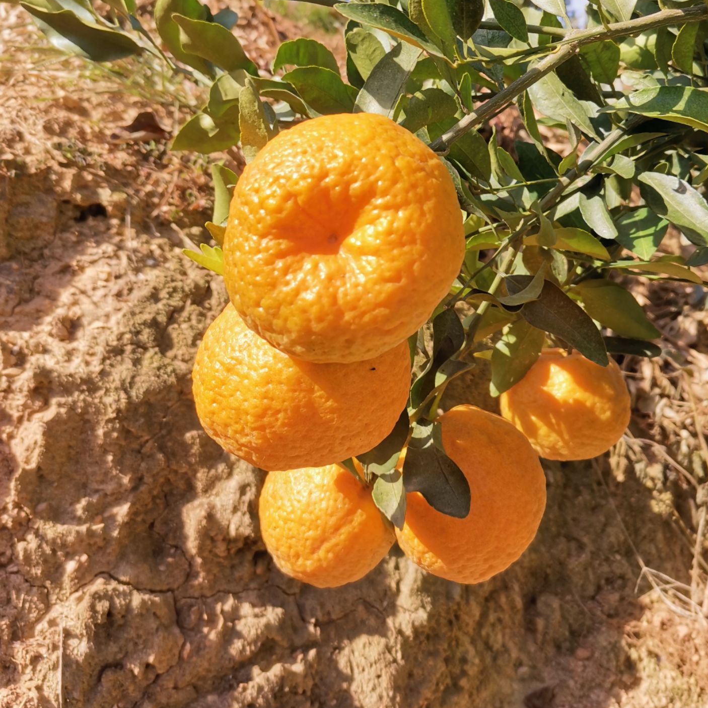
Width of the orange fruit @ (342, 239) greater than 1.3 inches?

yes

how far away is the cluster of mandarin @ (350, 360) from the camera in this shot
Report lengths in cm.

about 30.6 centimeters

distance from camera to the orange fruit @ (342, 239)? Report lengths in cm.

about 31.1 centimeters

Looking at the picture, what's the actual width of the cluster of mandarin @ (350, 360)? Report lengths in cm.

about 13.5 centimeters

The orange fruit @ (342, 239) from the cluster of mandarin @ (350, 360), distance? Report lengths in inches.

about 1.5 inches

